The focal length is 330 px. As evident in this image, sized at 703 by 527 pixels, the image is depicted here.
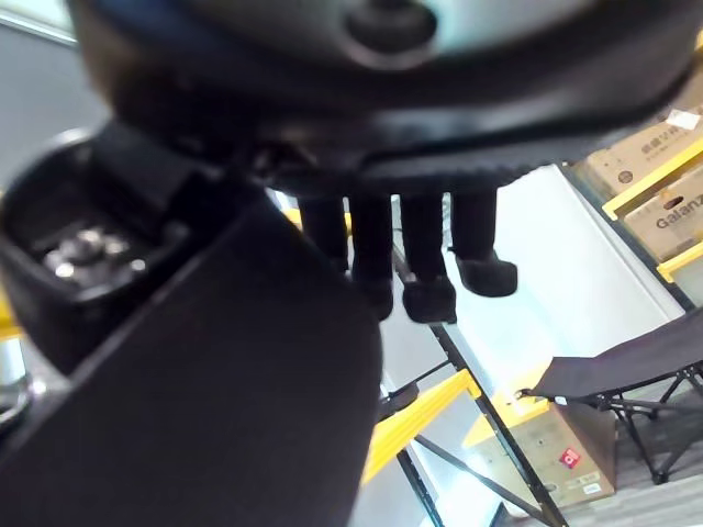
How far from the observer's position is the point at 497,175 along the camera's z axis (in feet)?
0.22

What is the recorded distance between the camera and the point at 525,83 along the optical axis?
5.0 centimetres

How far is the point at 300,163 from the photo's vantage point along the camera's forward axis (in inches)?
2.40

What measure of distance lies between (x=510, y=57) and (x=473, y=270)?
0.07 meters

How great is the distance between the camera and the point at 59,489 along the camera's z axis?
0.04m

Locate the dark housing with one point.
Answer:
[220, 394]

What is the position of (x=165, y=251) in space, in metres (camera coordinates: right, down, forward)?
(-0.030, -0.003, 0.052)

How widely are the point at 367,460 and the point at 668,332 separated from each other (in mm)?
1950

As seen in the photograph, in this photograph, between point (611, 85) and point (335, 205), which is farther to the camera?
point (335, 205)

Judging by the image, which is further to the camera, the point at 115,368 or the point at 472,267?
the point at 472,267

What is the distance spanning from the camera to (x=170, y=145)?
0.180 feet

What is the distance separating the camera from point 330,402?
0.209ft

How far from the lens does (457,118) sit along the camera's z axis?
5.3 centimetres

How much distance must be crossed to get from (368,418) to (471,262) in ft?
0.22

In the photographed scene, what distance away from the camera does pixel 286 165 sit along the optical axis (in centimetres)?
6.2

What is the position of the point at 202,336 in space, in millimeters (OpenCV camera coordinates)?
(-25, 10, 53)

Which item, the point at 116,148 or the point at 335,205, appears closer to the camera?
the point at 116,148

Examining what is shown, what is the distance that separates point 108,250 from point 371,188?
0.05 m
